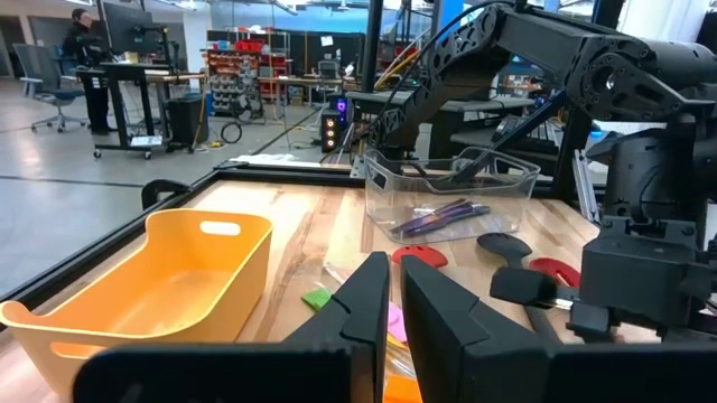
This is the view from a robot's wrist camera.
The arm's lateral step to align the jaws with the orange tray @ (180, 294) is 0.208 metres to the left.
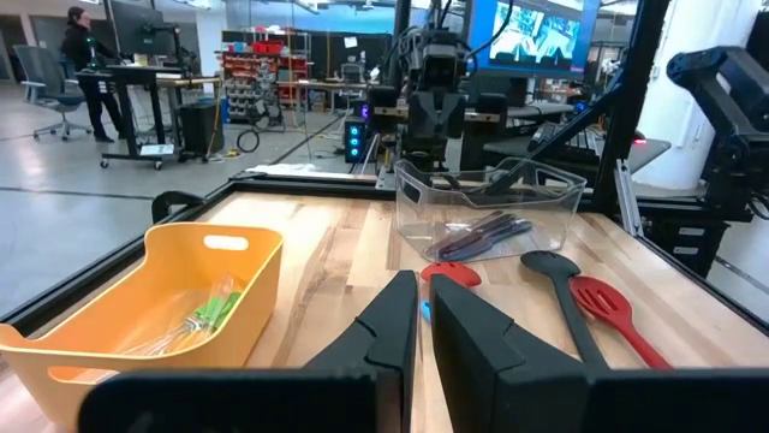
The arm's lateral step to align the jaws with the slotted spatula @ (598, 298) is 0.228 metres to the right.
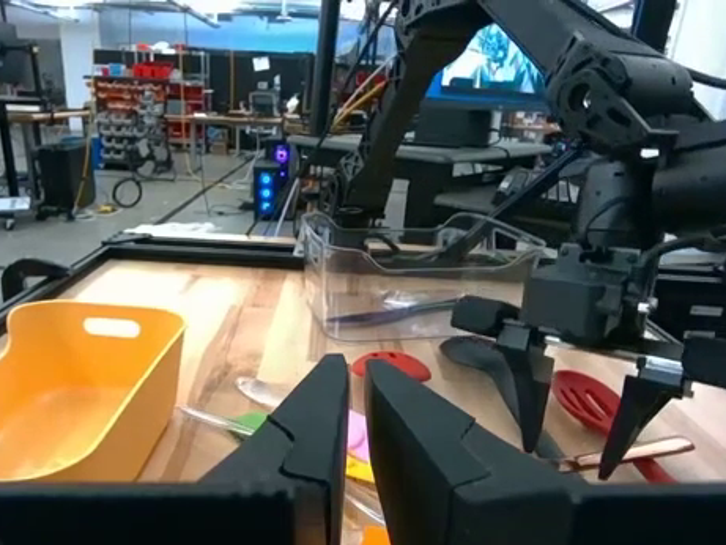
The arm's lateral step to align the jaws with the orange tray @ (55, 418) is 0.210 metres to the left.
